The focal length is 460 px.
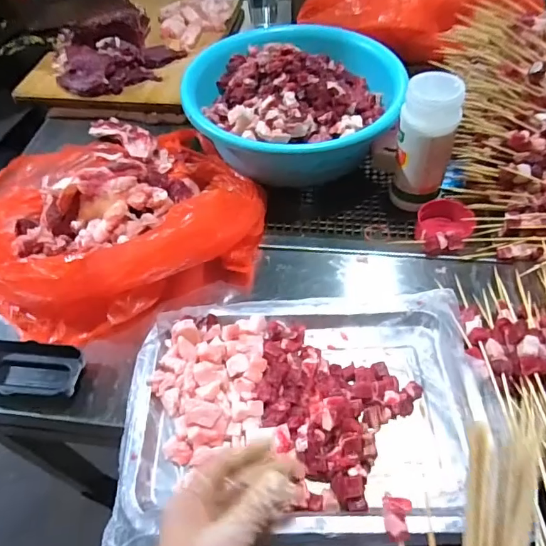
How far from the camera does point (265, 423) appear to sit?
40.5 centimetres

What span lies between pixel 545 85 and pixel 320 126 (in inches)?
9.82

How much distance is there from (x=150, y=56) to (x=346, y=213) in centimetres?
44.2

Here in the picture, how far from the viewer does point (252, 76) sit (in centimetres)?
60.7

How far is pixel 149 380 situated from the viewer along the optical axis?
0.42m

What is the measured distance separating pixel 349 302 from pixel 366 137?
232 mm

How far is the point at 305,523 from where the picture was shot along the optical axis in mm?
355

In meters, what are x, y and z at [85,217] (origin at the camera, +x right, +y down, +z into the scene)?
(-0.219, -0.065, 0.535)

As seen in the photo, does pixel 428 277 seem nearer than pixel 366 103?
Yes

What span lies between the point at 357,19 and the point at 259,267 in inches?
17.33

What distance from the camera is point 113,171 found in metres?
0.56

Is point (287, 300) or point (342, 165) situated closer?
point (287, 300)

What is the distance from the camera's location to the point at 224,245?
1.606 feet

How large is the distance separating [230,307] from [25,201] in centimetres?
32.5

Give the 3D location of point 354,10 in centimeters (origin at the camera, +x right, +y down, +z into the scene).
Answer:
(12.6, -40.9, 71.2)

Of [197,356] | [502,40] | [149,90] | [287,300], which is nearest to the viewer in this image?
[197,356]

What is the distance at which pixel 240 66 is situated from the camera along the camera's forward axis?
0.65 m

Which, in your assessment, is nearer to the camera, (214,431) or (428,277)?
(214,431)

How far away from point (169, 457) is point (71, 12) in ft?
2.43

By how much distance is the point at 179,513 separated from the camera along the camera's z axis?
283 mm

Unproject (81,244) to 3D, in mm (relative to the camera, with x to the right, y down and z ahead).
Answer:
(-215, -32, 513)

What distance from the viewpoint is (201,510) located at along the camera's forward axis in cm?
28.4

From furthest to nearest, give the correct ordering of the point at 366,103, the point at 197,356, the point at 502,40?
the point at 366,103 > the point at 502,40 > the point at 197,356
